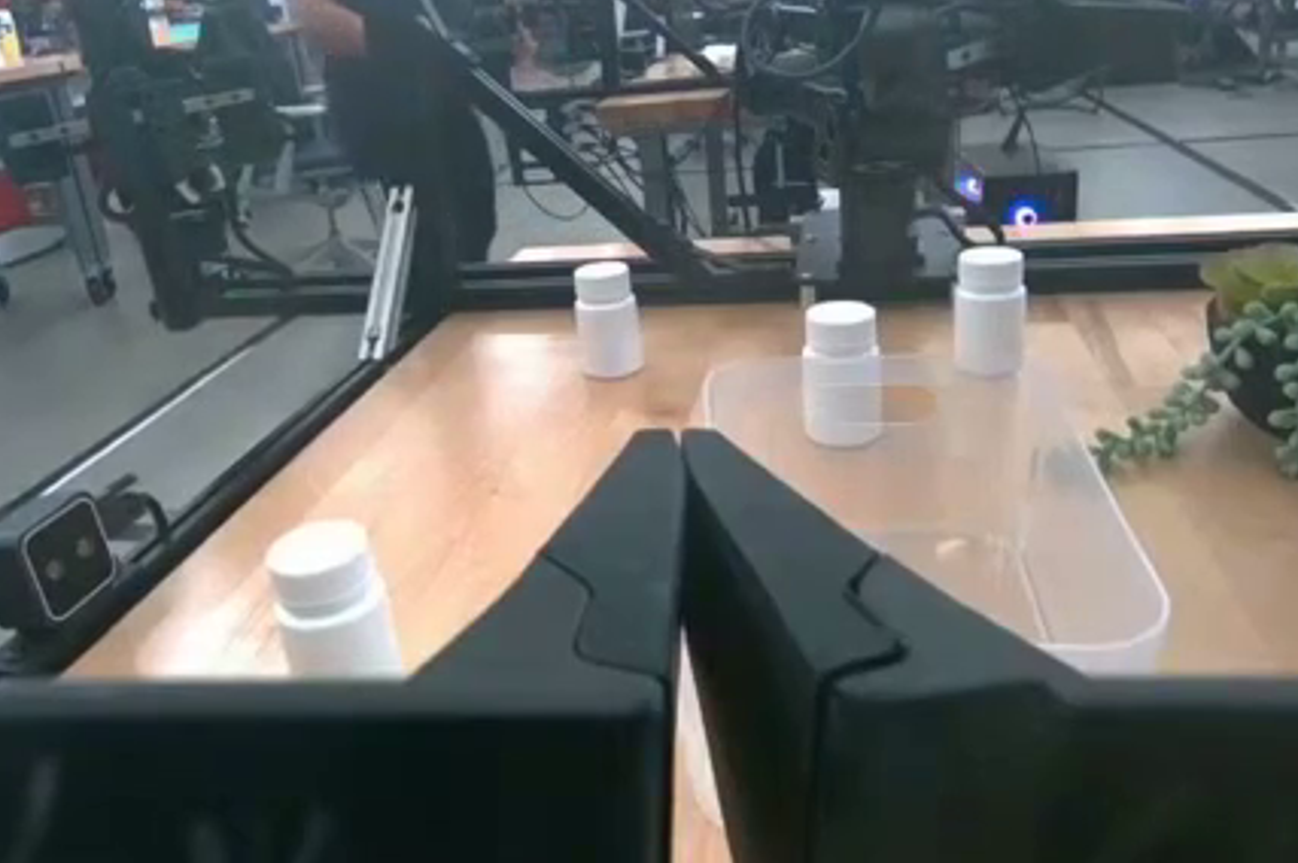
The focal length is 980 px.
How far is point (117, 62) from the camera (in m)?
2.79
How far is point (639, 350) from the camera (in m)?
0.65
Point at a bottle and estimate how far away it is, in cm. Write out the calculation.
Pixel: (329, 584)
Edge pixels: (279, 615), (383, 593)
Span in pixels = sqrt((383 - 279)**2 + (615 - 593)**2) = 106 px
Actual span ~ 3.6 cm
Distance = focal length * actual span / span in pixels = 980 * 3.6 / 106 = 33.3 cm
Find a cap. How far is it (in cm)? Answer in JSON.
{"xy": [992, 262], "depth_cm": 56.9}
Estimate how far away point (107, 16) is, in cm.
280.5
